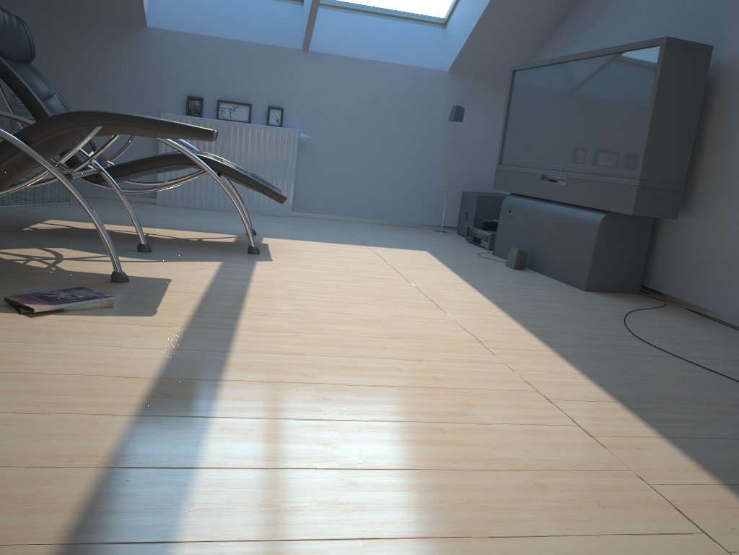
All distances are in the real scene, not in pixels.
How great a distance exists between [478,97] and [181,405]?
206 inches

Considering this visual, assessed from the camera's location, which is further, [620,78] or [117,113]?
[620,78]

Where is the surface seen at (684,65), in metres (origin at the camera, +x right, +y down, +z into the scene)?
(1.70, -1.14, 3.44)

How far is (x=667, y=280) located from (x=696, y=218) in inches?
16.1

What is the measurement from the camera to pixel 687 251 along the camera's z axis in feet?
12.1

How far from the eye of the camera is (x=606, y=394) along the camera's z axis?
80.6 inches

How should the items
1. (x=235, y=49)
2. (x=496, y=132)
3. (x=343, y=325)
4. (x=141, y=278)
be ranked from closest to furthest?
(x=343, y=325), (x=141, y=278), (x=235, y=49), (x=496, y=132)

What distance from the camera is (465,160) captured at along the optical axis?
6.27m

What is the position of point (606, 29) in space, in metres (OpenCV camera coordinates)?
(1.74, -1.82, 4.69)

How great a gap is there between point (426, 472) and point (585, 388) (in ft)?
2.95

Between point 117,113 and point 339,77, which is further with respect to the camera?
point 339,77

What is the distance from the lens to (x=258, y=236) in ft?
14.9

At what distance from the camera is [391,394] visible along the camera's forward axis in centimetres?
184

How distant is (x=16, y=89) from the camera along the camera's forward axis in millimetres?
3453

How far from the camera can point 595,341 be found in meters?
2.70

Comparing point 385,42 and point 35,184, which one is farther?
point 385,42

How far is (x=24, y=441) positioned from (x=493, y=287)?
8.99 feet

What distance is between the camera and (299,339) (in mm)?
2257

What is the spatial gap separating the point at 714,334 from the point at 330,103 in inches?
155

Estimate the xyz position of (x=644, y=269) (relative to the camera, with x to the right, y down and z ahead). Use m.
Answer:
(1.75, -0.05, 4.07)

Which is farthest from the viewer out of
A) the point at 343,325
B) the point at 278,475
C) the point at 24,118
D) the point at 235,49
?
the point at 235,49

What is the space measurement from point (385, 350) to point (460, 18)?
177 inches

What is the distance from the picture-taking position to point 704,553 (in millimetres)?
1216
